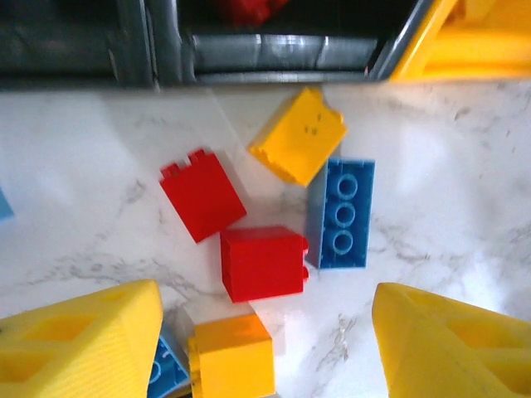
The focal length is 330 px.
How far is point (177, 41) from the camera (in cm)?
12.6
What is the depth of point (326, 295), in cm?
21.2
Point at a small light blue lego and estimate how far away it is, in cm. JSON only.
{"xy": [340, 194], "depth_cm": 18.4}
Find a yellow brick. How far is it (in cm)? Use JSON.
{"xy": [231, 350], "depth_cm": 16.3}
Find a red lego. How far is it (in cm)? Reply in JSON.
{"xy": [200, 191], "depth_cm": 16.7}
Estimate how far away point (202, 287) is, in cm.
18.8
